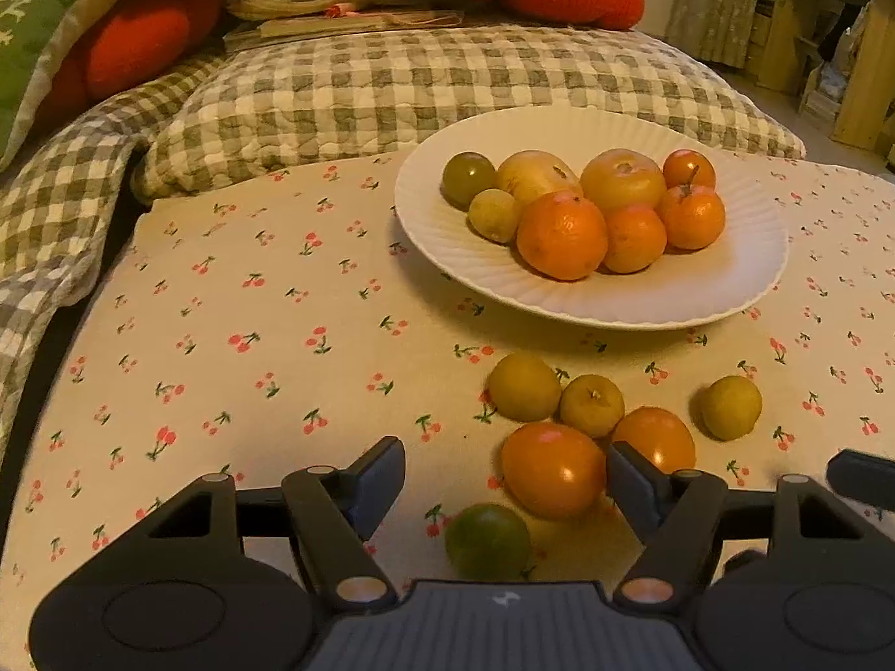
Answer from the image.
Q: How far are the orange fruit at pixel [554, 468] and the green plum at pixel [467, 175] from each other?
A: 152 mm
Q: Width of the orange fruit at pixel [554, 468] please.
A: 37 mm
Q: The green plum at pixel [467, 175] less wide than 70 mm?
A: yes
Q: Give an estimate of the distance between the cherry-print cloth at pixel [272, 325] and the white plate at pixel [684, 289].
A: 201 mm
